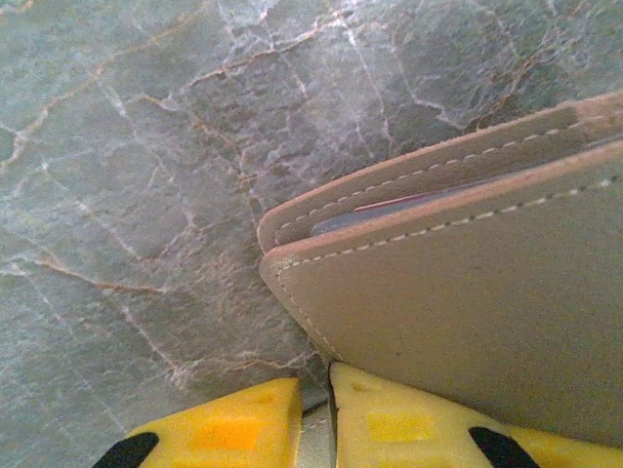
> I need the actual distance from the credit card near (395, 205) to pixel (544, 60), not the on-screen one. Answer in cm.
4.5
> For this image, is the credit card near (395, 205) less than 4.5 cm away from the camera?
no
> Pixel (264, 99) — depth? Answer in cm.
7.2
